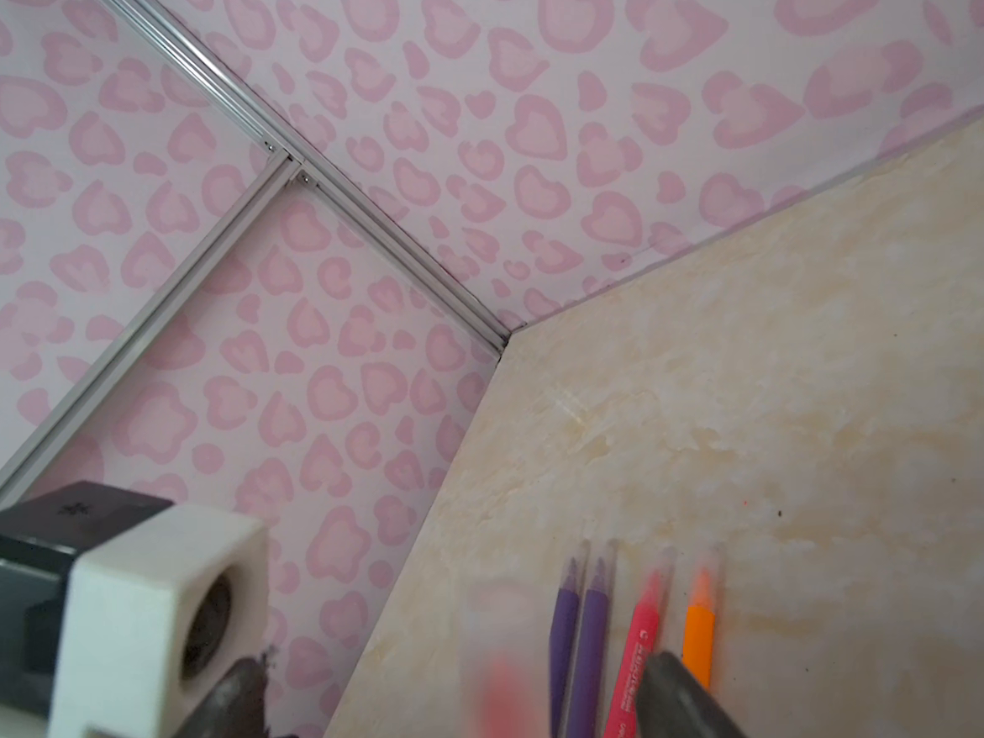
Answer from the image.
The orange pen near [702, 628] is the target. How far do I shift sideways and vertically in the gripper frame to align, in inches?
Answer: Right 5.8 inches / down 7.1 inches
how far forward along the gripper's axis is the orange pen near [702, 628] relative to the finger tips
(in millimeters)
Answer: Approximately 160 millimeters
